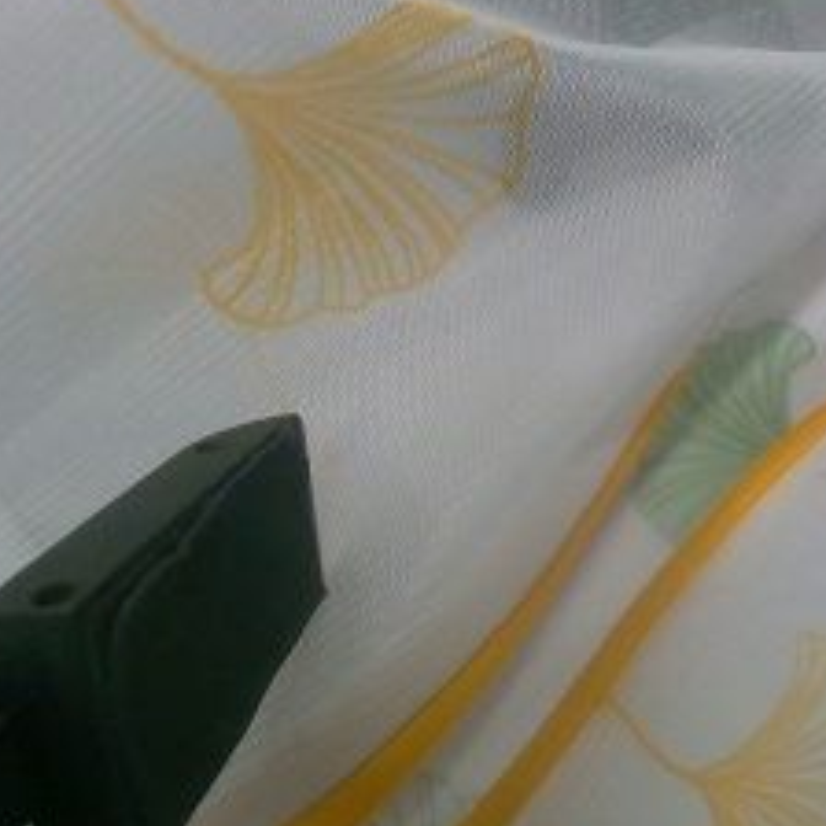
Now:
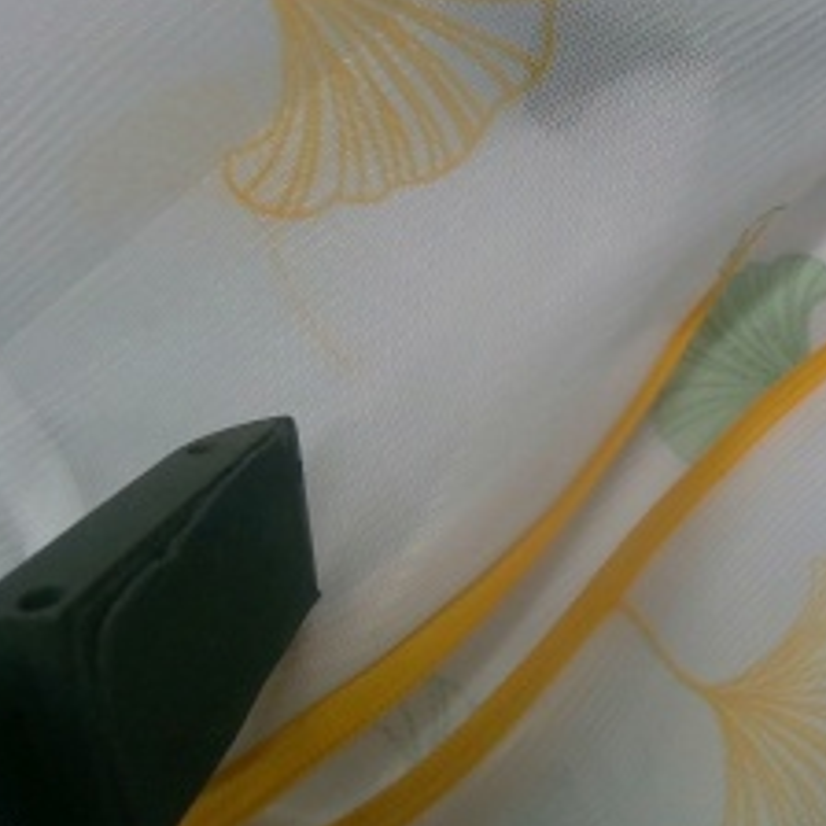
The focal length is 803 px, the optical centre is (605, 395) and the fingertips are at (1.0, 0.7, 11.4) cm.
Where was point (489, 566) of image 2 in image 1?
[475, 660]
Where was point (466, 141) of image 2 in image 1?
[443, 251]
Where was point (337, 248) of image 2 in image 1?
[319, 355]
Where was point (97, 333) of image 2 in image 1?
[81, 444]
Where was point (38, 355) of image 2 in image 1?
[22, 467]
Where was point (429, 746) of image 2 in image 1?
out of view
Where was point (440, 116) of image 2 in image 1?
[417, 229]
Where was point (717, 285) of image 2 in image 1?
[694, 356]
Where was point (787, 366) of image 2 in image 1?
[769, 437]
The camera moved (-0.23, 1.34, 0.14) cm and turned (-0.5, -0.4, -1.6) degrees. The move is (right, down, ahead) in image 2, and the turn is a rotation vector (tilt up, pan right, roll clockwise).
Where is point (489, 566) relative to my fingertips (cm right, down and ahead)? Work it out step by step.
Same point in image 1: (475, 660)
Lens distortion: small
Corrected for the turn = (475, 660) rotated by (0.5, 0.4, 1.6) degrees = (474, 648)
Shift in y = 648 − 566 = 82 px
Pixels from centre = 648 − 395 = 253 px
Depth = (focal length × move down − pixels from centre × move ahead) / shift = (803 × 1.34 − 253 × 0.14) / 82 = (1076.02 − 35.42) / 82 = 1040.6 / 82 = 12.7 cm
Right of the camera = (x − centre x) × depth / focal length = (489 − 605) × 12.7 / 803 = -1.8 cm
Down from the camera = (y − centre y) × depth / focal length = (566 − 395) × 12.7 / 803 = 2.7 cm
From the fingertips = (right, down, depth) − fingertips = (-1.8, 2.7, 12.7) − (1.0, 0.7, 11.4) = (-2.8, 2.0, 1.3) cm
If I closed now, would that point be between the fingertips? no
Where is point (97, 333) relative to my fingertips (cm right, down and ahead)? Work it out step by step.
Same point in image 1: (81, 444)
Lens distortion: small
Corrected for the turn = (81, 444) rotated by (0.5, 0.4, 1.6) degrees = (88, 422)
Shift in y = 422 − 333 = 89 px
Pixels from centre = 422 − 395 = 27 px
Depth = (focal length × move down − pixels from centre × move ahead) / shift = (803 × 1.34 − 27 × 0.14) / 89 = (1076.02 − 3.78) / 89 = 1072.24 / 89 = 12.0 cm
Right of the camera = (x − centre x) × depth / focal length = (97 − 605) × 12.0 / 803 = -7.6 cm
Down from the camera = (y − centre y) × depth / focal length = (333 − 395) × 12.0 / 803 = -0.9 cm
From the fingertips = (right, down, depth) − fingertips = (-7.6, -0.9, 12.0) − (1.0, 0.7, 11.4) = (-8.6, -1.6, 0.6) cm
If I closed now, would that point be between the fingertips? no
